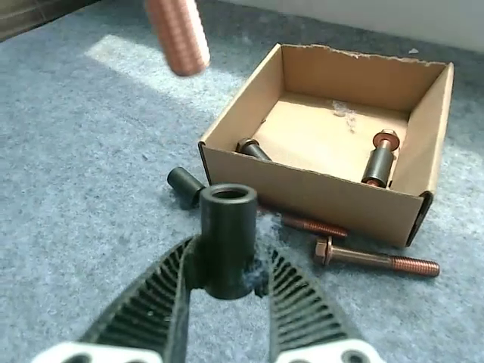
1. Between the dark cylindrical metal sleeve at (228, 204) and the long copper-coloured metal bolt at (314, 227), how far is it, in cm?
My estimate is 14.4 cm.
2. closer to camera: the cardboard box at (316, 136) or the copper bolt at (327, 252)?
The copper bolt is closest.
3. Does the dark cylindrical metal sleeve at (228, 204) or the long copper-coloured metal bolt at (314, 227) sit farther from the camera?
The more distant is the long copper-coloured metal bolt.
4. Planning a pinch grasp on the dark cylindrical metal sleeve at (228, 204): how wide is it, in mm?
The dark cylindrical metal sleeve at (228, 204): about 18 mm.
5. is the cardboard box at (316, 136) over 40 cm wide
no
